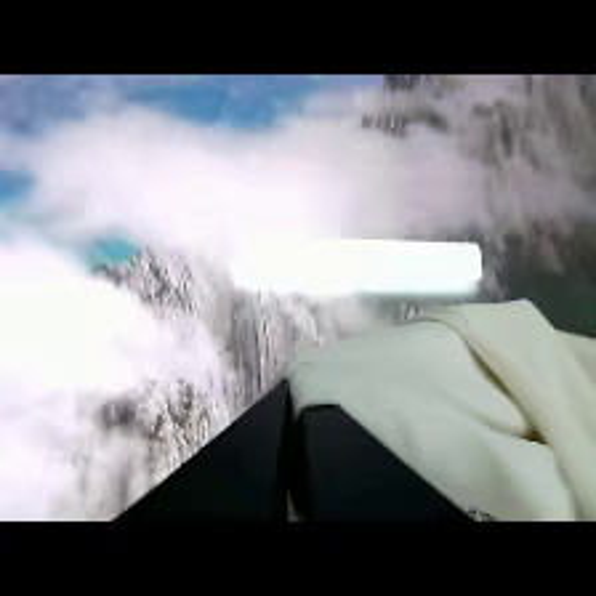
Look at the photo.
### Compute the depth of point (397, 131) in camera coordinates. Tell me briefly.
64 centimeters from the camera.

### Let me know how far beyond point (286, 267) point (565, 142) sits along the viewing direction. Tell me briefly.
That's about 9 centimeters.

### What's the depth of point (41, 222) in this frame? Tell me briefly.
That's 54 centimeters.

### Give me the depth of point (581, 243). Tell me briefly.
It's 63 centimeters away.

